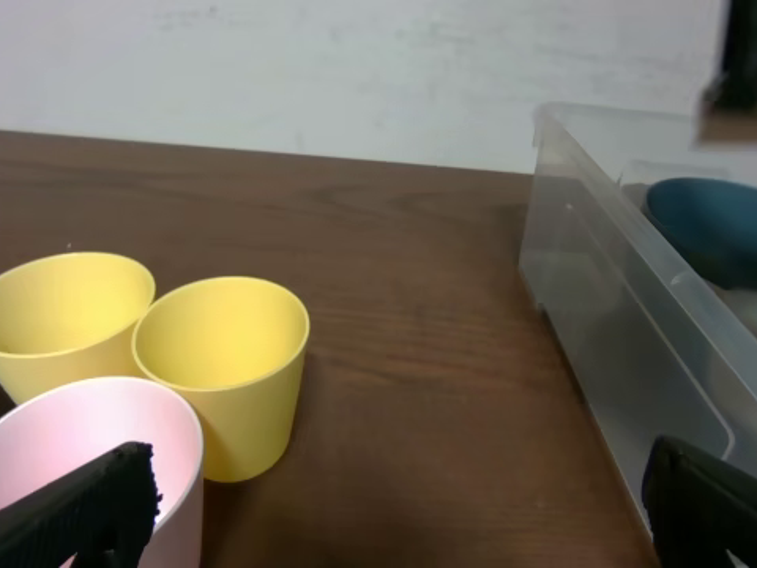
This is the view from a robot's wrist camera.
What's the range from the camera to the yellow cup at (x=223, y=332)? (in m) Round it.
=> 0.27 m.
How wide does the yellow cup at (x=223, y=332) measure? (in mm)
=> 63 mm.
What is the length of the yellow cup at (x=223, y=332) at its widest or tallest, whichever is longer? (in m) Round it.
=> 0.10 m.
